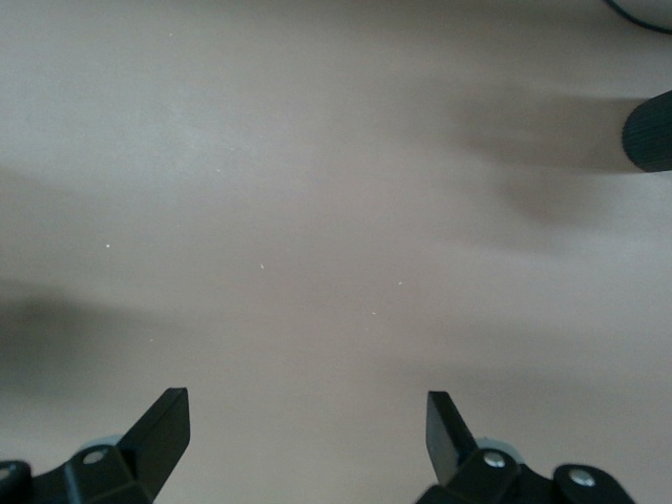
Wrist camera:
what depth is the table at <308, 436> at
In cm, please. 58.8
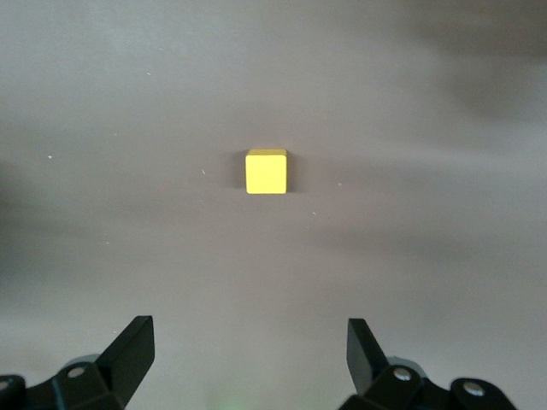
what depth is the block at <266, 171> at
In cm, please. 41.2
